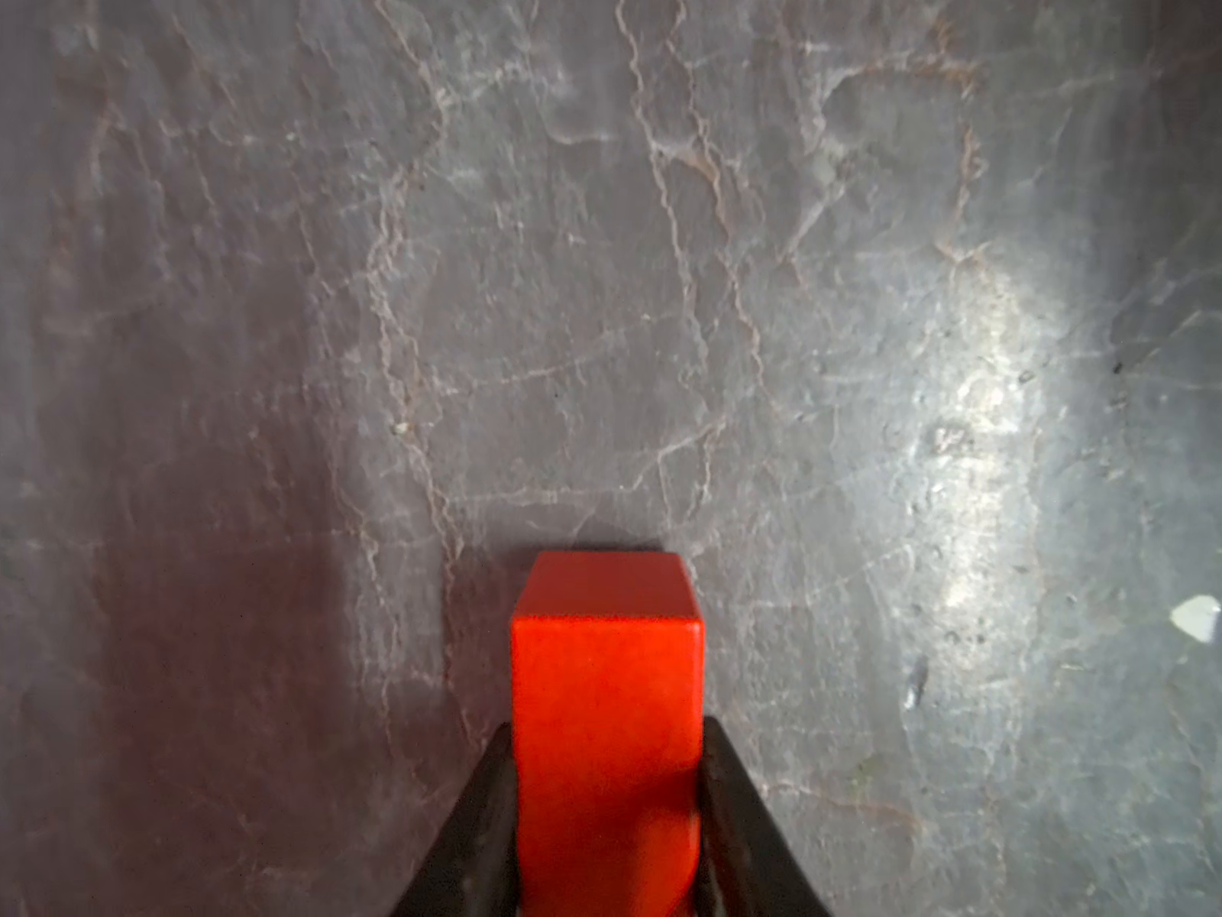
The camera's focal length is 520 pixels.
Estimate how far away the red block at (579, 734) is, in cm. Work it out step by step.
Actual size ≈ 2.9 cm
Edge pixels: (513, 734), (701, 734)
Size in the image = 701 - 513 = 188 px
Distance = focal length × actual size / size in the image = 520 × 2.9 / 188 = 8.0 cm
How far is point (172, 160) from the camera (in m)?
0.108
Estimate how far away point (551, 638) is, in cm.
7.6
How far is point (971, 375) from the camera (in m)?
0.100
